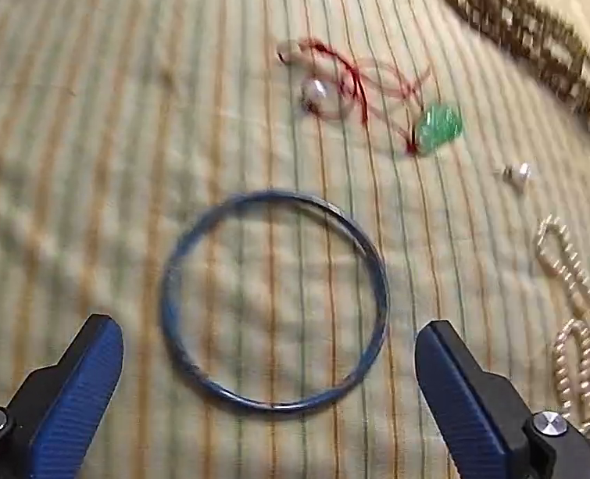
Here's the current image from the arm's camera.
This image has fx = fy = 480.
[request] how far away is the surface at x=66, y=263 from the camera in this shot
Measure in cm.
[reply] 13.4 cm
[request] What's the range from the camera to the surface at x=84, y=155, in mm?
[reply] 147 mm
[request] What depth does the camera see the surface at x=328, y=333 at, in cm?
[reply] 14.7 cm
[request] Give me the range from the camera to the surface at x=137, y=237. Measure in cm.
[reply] 14.2 cm
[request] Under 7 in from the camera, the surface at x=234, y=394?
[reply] Yes
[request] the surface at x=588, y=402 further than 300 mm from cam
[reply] No
